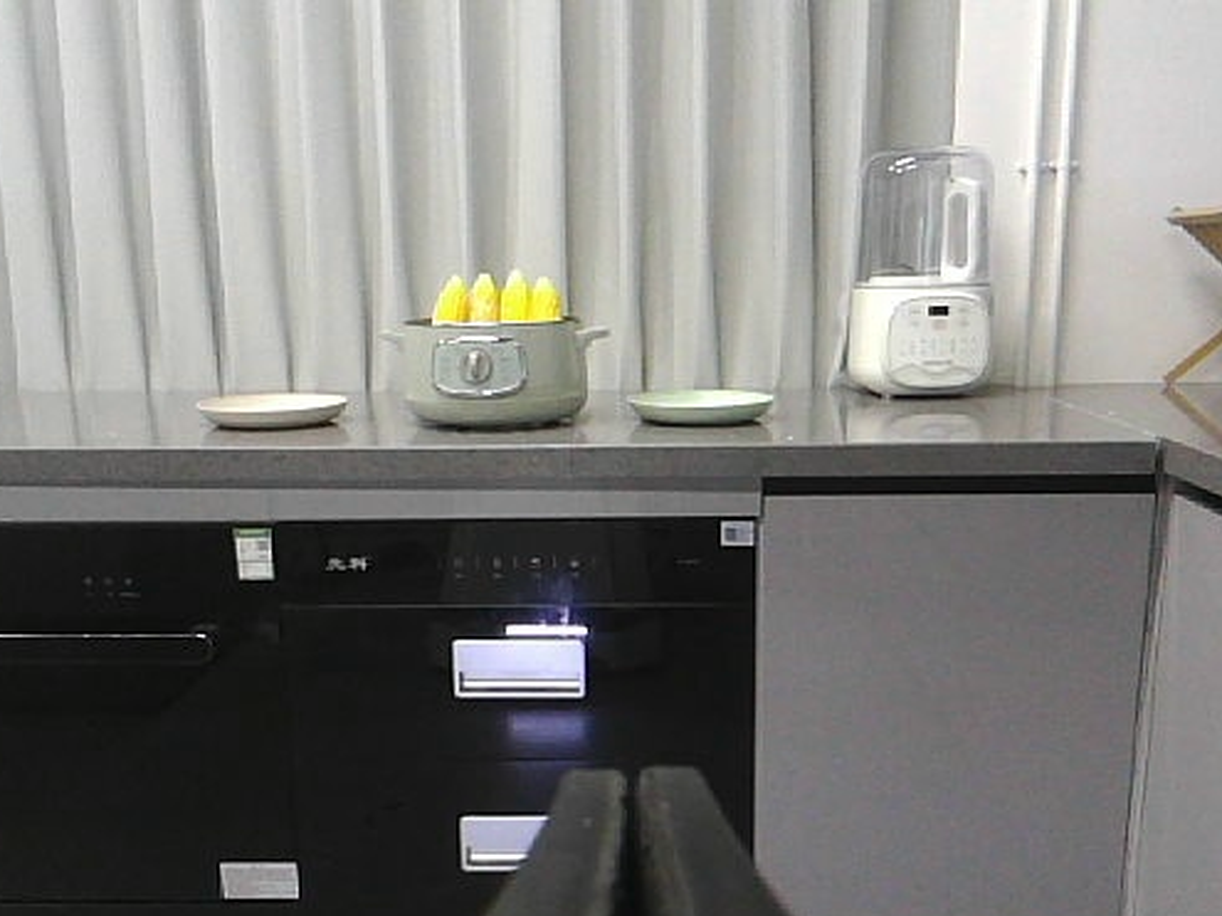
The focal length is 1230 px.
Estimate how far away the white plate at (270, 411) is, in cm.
156.4
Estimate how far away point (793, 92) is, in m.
1.922
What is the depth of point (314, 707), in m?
1.545
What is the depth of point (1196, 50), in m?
1.908
